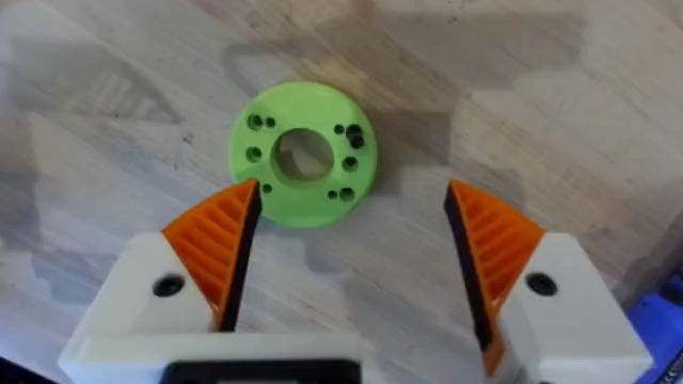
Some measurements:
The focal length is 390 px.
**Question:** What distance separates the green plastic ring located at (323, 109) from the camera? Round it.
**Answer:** 22 cm

